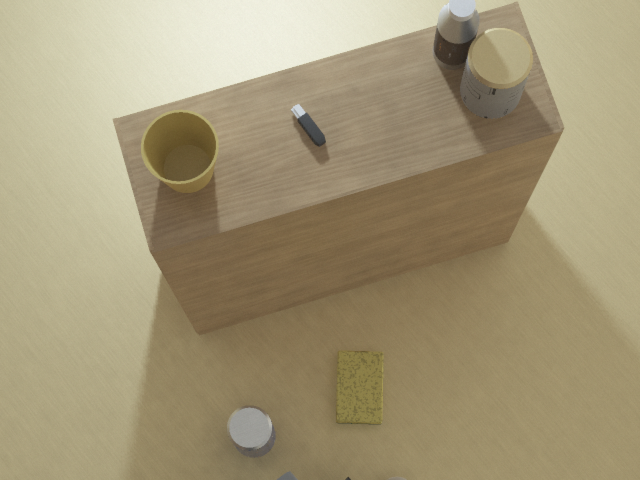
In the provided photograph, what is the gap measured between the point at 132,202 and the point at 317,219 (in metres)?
0.59

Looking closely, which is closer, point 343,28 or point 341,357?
point 341,357

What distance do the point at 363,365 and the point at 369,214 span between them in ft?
1.37

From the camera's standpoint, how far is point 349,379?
2051 millimetres

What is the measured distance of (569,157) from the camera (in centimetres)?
216.4

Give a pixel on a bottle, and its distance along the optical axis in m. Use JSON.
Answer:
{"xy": [455, 33], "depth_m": 1.527}

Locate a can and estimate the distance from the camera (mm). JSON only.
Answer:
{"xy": [496, 73], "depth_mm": 1507}

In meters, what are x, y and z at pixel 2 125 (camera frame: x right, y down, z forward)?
(-0.521, -0.188, 2.192)

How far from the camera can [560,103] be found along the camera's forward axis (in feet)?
7.18

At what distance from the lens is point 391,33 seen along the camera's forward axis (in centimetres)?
222.2

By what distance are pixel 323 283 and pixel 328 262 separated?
0.13m

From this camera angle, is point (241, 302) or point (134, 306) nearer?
point (241, 302)

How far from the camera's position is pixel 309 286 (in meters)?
2.00

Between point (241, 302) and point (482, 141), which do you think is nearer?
point (482, 141)

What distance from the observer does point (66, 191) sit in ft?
7.09

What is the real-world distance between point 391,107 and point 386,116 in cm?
1.3

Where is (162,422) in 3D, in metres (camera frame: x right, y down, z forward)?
(-0.244, 0.283, 2.067)

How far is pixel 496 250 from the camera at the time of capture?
2.13 metres

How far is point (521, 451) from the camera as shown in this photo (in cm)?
204.8
